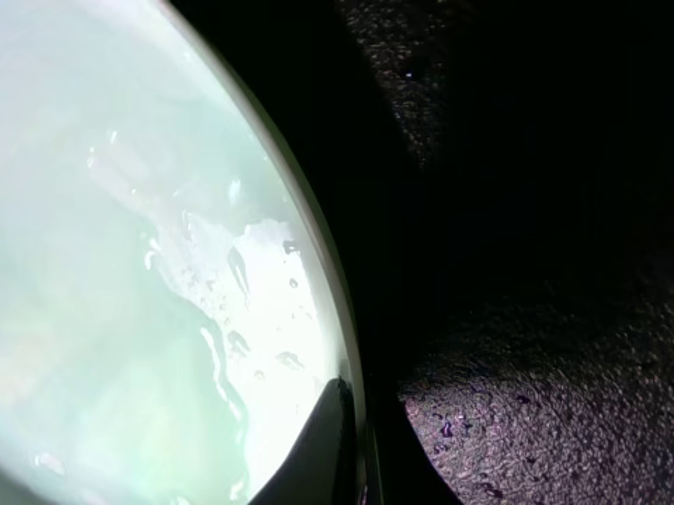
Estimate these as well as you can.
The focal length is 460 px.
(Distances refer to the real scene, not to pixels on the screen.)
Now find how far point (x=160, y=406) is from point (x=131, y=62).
8.6 centimetres

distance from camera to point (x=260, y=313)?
10.2 centimetres

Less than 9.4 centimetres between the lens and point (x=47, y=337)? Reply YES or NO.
NO

